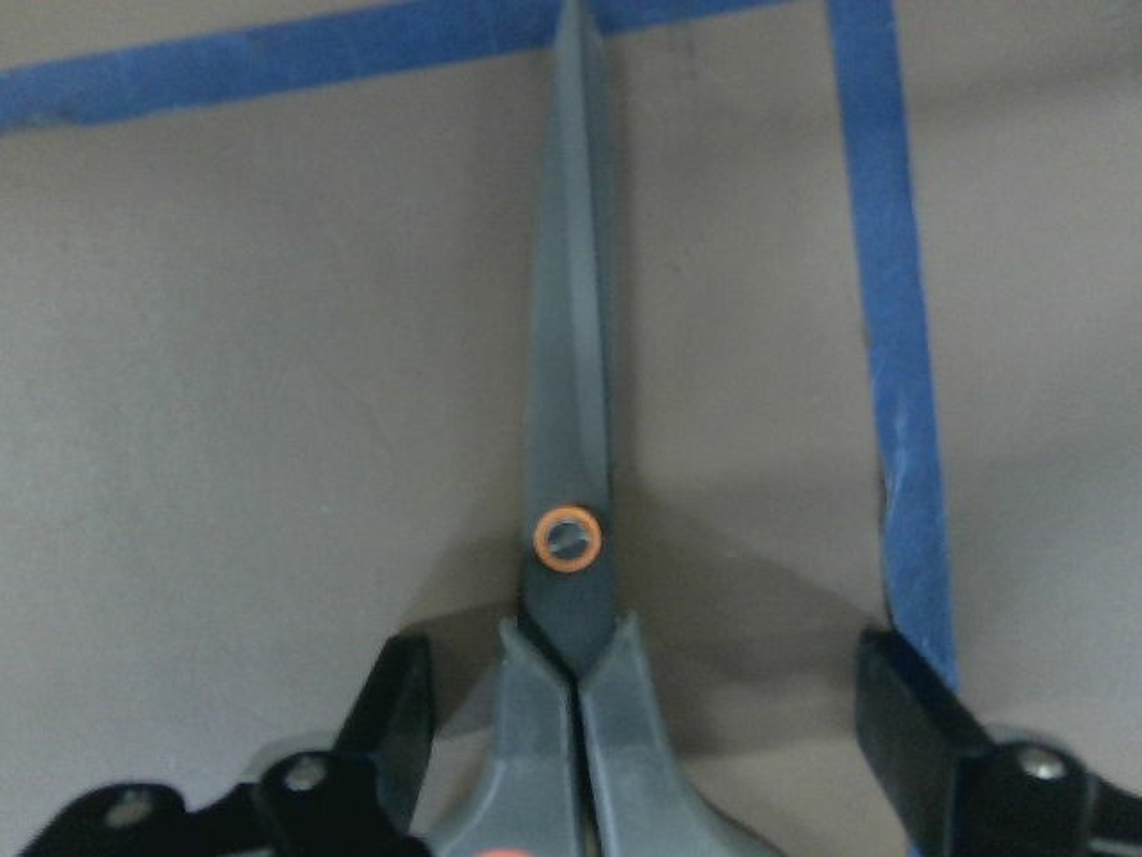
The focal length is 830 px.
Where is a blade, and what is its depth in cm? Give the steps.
Location: (568, 607)
Endpoints: (532, 337), (607, 337)
Span in pixels = 607 − 532 = 75 px
Physical span ≈ 1.2 cm
Distance = focal length × physical span ÷ span in pixels = 830 × 1.2 ÷ 75 = 13.3 cm
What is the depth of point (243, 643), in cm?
14.6
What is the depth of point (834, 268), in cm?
13.7
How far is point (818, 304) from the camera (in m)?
0.14
